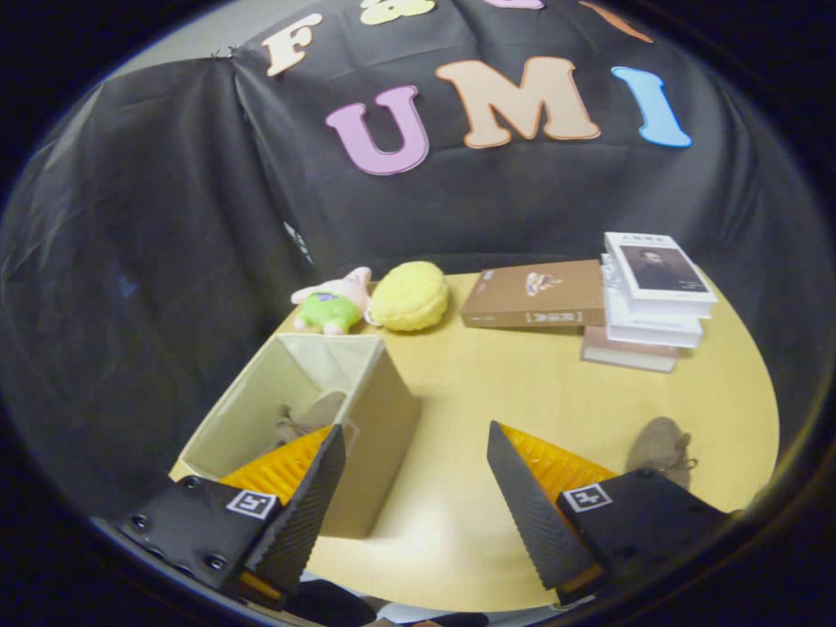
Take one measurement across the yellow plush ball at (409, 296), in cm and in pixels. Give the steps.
Real size ≈ 15.1 cm
Edge pixels: (372, 296), (447, 296)
Size in pixels = 447 − 372 = 75 px
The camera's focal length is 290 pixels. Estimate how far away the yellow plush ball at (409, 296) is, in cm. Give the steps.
Distance from the camera = focal length × real size ÷ size in pixels = 290 × 15.1 ÷ 75 = 58.4 cm
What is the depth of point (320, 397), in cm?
48.8
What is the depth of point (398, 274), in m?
0.600
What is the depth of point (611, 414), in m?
0.318
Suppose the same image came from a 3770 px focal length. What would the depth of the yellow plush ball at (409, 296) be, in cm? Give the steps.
Distance from the camera = focal length × real size ÷ size in pixels = 3770 × 15.1 ÷ 75 = 759.0 cm
